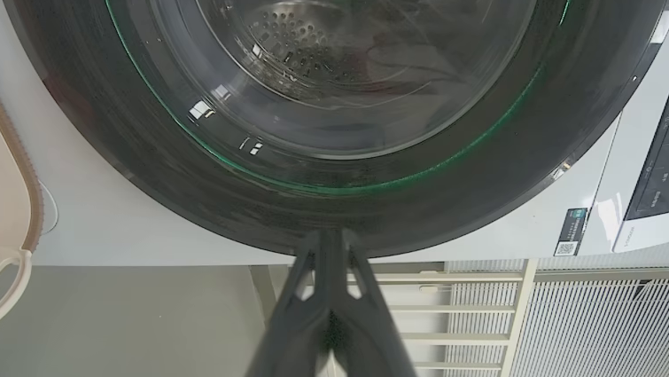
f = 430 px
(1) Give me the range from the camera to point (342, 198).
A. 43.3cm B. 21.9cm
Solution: A. 43.3cm
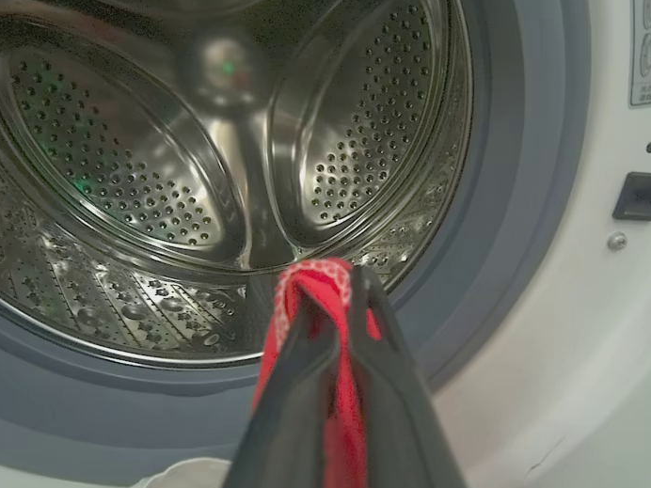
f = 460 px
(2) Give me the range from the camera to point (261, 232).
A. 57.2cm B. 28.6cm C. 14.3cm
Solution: A. 57.2cm
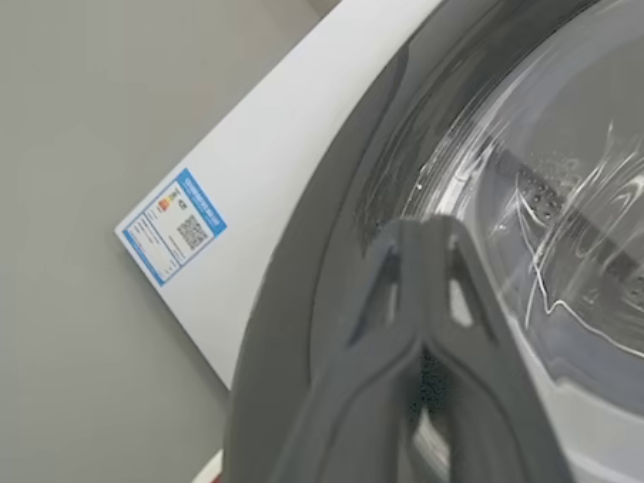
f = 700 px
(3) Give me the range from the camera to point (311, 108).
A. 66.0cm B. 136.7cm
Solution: A. 66.0cm
